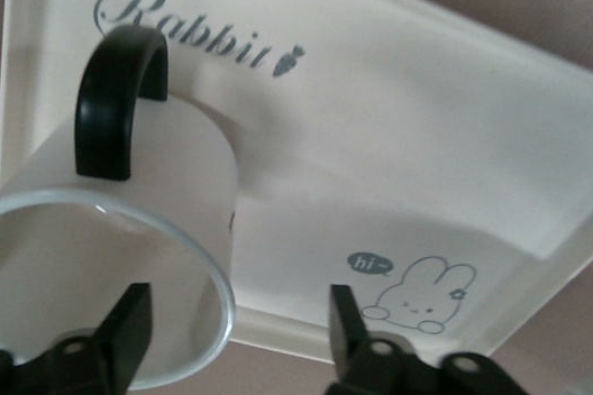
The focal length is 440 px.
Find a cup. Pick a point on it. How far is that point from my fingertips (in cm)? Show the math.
Where the fingertips would meet: pixel (239, 318), depth ≈ 16.4 cm
Cup: pixel (121, 200), depth ≈ 12.0 cm
Forward = object depth − fingertip depth = 12.0 − 16.4 = -4.4 cm
Right of the fingertips ≈ -3.0 cm
Down from the fingertips ≈ -4.9 cm
Straight-line distance = √(forward² + right² + down²) = √((-4.4)² + (-3.0)² + (-4.9)²) = 7.2 cm
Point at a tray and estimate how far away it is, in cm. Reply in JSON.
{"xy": [431, 163], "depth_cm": 21.2}
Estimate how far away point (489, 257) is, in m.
0.24
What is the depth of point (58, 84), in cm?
19.2
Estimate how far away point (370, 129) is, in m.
0.20
